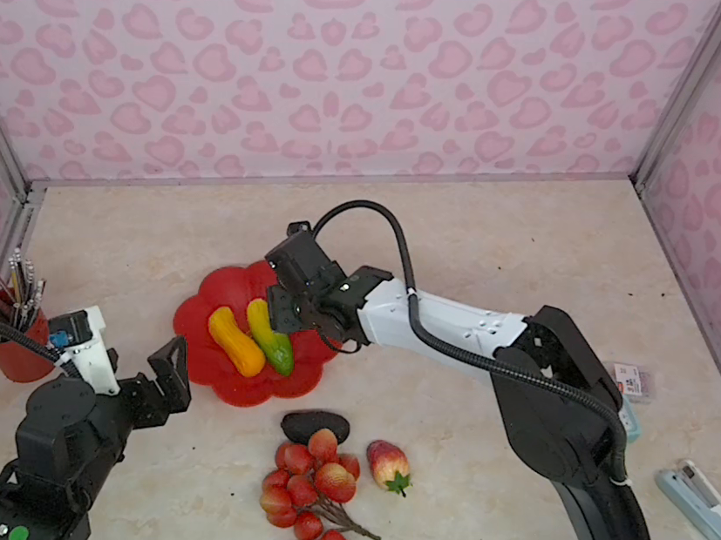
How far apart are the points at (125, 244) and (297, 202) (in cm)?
31.8
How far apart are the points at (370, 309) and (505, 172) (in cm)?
69.5
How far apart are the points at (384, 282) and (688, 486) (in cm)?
51.1
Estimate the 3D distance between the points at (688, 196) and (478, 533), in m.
0.71
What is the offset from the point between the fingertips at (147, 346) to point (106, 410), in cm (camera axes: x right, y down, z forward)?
-1.3, 4.4, -11.7
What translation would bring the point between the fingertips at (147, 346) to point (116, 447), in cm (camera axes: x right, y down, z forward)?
0.0, 7.6, -12.9
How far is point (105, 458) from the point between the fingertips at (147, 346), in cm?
16.8
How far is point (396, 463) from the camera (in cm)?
84.6
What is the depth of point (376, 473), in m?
0.85
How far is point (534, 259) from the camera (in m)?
1.12
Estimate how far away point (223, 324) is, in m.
0.99
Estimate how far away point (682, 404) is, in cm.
94.8
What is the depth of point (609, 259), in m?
1.12
